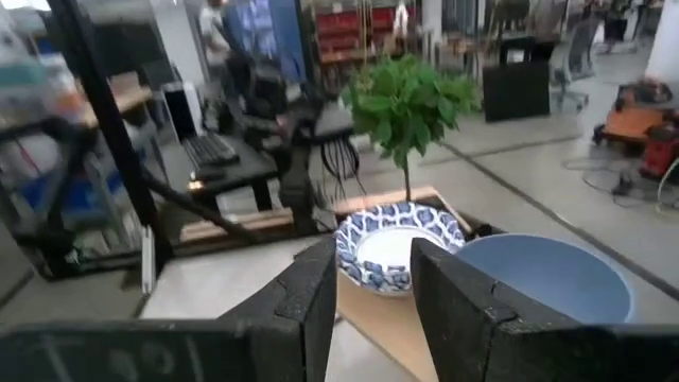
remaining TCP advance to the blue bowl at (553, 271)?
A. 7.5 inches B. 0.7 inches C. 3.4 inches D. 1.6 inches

A.

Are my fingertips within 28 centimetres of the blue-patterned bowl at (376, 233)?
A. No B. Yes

A.

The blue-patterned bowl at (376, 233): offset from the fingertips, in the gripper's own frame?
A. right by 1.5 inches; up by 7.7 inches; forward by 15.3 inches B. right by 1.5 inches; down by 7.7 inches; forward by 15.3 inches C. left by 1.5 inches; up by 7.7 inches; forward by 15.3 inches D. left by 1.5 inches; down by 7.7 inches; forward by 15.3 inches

B.

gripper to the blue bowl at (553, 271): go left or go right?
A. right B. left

A.

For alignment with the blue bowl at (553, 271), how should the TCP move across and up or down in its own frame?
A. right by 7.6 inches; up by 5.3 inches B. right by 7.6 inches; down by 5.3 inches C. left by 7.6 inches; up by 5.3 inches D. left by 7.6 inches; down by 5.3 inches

B.

